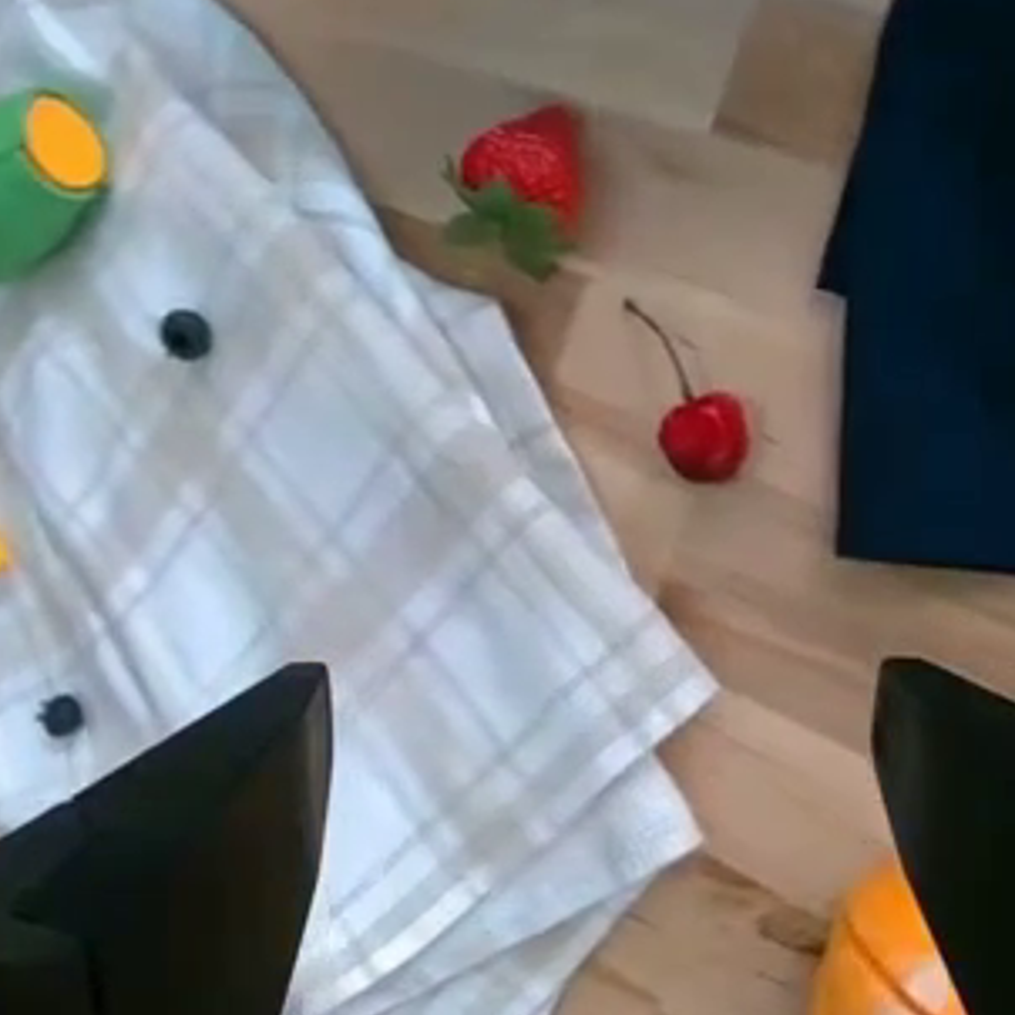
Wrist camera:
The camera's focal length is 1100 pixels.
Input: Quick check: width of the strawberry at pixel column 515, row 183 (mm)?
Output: I'd say 31 millimetres.
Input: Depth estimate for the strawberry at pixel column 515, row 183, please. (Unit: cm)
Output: 27.2 centimetres, roughly.
